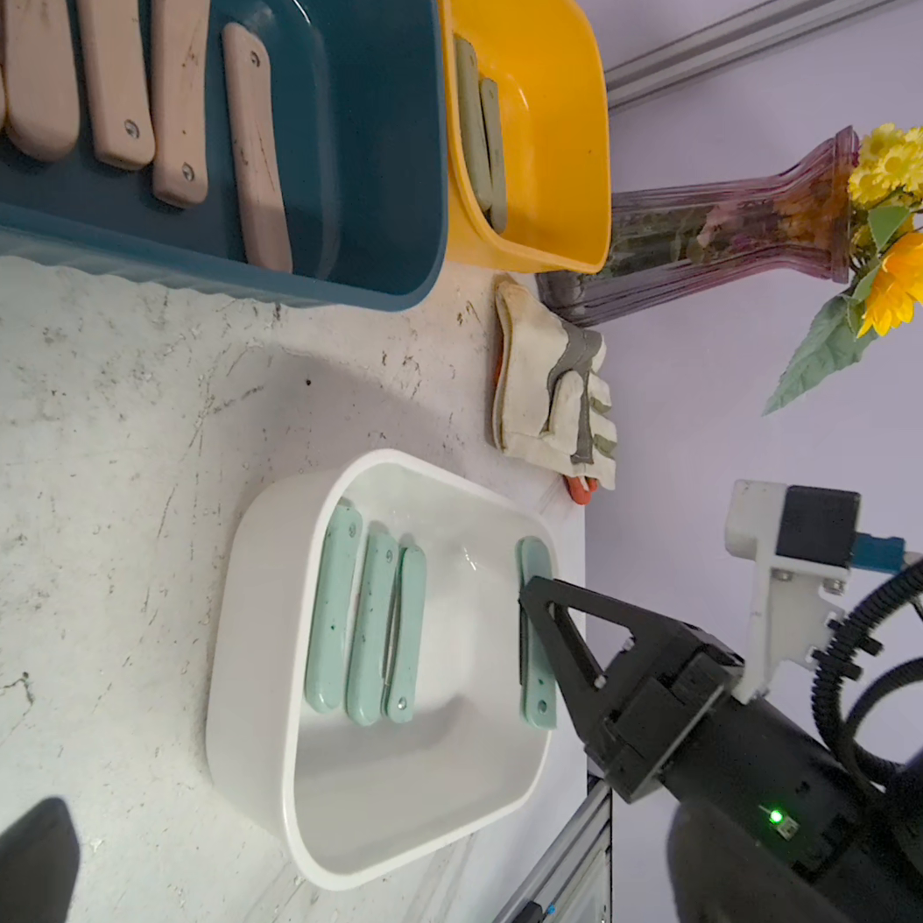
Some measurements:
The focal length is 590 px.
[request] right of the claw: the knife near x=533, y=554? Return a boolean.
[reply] True
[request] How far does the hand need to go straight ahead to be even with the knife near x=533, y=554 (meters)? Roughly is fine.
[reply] 0.24 meters along the approach axis.
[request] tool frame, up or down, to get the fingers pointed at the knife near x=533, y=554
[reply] The gripper should go down.
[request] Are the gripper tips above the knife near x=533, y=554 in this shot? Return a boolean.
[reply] False.
